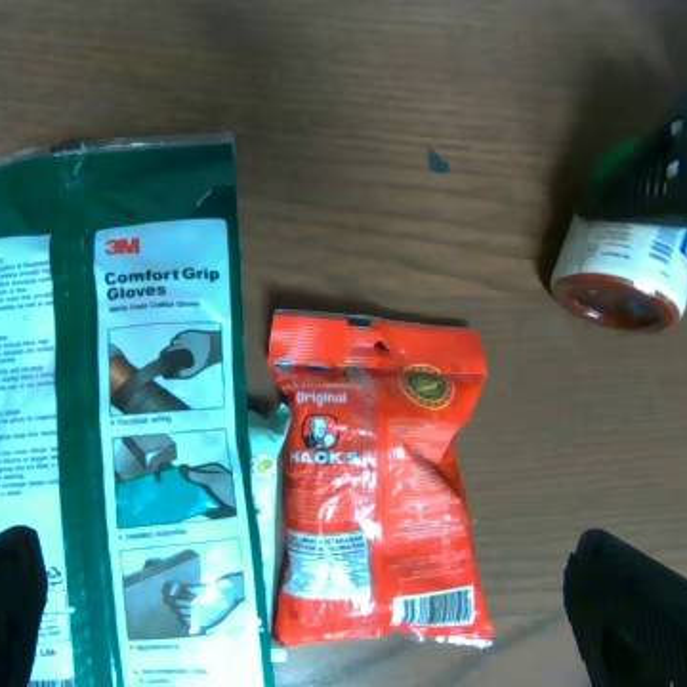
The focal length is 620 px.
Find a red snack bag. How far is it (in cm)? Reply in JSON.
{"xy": [380, 380], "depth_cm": 30.1}
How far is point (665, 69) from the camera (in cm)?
39.0
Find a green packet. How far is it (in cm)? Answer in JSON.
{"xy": [92, 228], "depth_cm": 28.2}
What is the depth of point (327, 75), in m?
0.343
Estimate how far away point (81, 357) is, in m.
0.272
